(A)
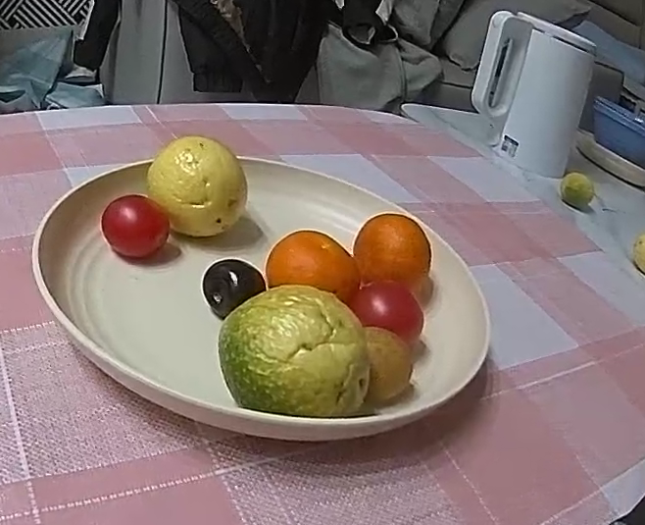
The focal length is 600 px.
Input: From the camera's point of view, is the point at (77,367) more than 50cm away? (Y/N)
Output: N
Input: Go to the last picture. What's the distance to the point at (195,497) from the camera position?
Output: It's roughly 17.3cm from the lens.
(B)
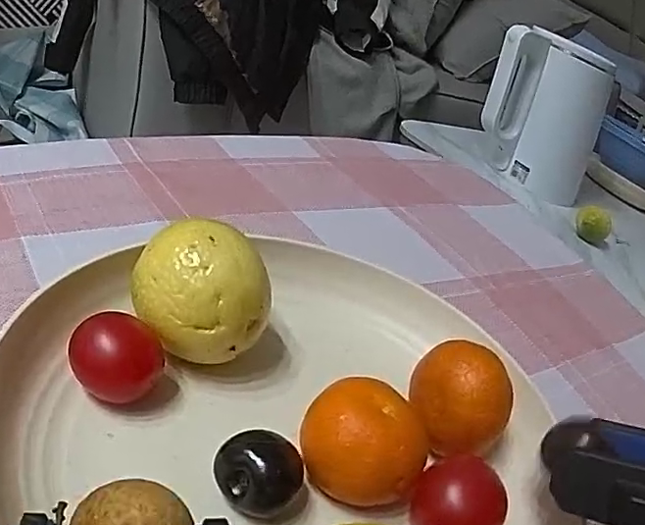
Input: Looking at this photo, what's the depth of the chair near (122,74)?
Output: It's roughly 103.4cm from the lens.
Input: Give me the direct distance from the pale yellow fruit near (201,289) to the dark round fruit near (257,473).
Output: About 6.1cm apart.
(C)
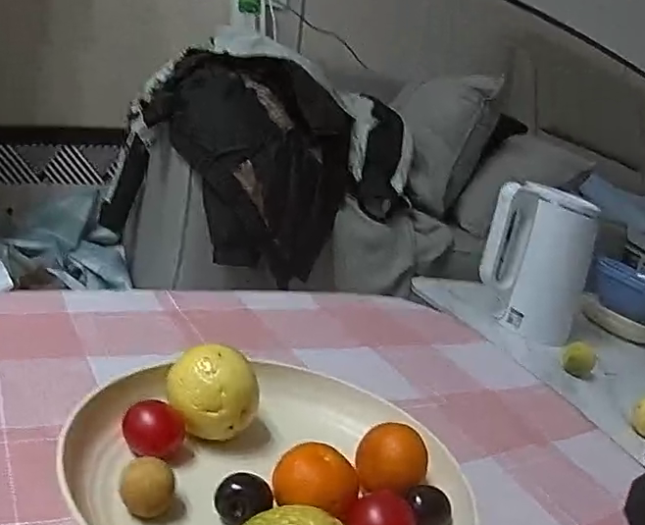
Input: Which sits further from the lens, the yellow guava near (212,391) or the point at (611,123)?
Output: The point at (611,123) is the more distant one.
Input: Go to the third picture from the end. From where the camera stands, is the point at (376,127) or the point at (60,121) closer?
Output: It's the point at (60,121).
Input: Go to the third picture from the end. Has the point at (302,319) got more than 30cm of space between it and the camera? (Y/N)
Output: N
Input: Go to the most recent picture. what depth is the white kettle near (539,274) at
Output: 89.5cm.
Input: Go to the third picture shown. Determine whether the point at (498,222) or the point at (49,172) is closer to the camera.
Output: The point at (498,222) is closer.
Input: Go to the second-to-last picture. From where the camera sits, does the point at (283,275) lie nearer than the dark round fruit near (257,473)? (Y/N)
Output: N
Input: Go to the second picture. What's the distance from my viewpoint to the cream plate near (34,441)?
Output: Somewhere near 15.7cm.
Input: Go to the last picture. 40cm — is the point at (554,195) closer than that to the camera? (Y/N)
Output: N
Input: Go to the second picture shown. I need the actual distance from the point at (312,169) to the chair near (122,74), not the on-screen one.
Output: Somewhere around 77.1cm.
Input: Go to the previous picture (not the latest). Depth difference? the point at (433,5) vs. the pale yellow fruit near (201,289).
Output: Just about 122.7cm.
